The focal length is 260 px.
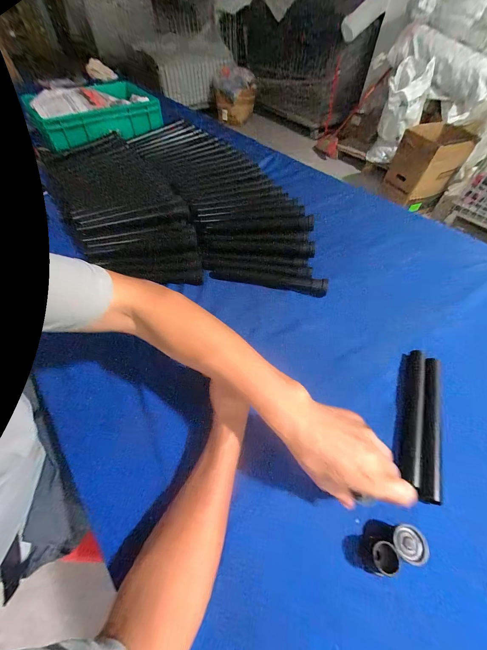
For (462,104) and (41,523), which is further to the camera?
(462,104)

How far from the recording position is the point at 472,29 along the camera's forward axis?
1.654 metres

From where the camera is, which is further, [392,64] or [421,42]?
[392,64]

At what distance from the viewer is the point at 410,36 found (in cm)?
171.9

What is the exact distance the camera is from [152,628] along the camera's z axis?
23.4 centimetres

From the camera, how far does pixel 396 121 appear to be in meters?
1.795

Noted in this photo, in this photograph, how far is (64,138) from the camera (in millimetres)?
784

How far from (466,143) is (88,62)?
210.5 centimetres

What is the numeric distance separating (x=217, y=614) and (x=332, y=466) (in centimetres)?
22.6

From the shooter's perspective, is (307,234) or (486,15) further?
(486,15)

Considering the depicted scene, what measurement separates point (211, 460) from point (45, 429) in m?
0.328

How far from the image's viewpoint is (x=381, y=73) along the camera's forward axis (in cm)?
195.6

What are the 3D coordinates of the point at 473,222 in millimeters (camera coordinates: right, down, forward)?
(1476, -660, 1644)

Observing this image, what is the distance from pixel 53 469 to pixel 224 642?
0.352 metres

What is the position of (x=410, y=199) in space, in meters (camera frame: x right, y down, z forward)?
(1.168, -0.877, 1.788)

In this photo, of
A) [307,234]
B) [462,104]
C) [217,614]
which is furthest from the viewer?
[462,104]

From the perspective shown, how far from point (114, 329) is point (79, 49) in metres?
1.818

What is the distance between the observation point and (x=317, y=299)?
0.543m

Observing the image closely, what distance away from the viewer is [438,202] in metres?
1.889

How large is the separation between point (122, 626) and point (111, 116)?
1144mm

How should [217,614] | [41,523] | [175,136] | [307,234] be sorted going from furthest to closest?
[175,136], [307,234], [41,523], [217,614]

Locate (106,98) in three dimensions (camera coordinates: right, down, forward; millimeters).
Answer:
(-446, -734, 829)

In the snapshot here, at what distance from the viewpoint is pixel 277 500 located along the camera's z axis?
1.121 ft
